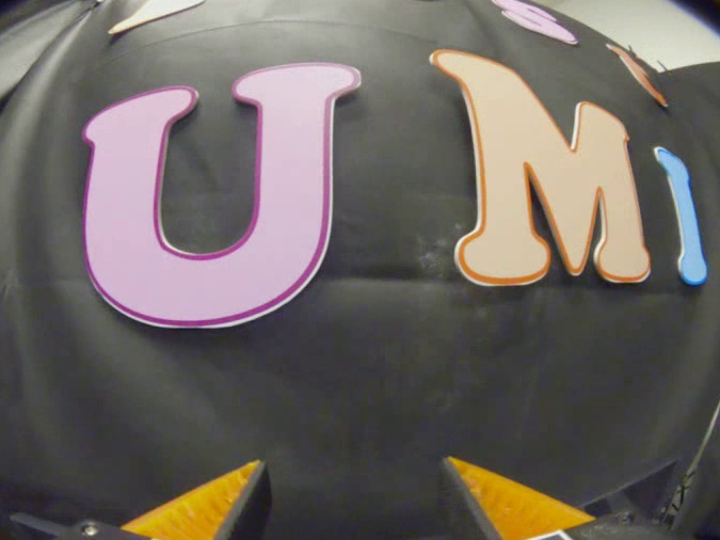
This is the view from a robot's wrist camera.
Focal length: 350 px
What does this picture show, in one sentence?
It shows large colourful letter cut-outs on a black backdrop, seen from above a gripper with two orange-and-black fingers.

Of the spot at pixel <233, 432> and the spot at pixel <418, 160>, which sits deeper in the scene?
spot at pixel <418, 160>

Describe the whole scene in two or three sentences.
Colourful cut-out letters, including a light purple U, a peach M with an orange outline and a blue shape like an I, are set against a black, cloth-like backdrop. Parts of other coloured cut-outs show along the top edge. Two orange-and-black gripper fingers reach in from the bottom of the view.

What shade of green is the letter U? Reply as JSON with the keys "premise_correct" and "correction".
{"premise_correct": false, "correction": "The letter U is not green; it is light purple with a darker purple outline."}

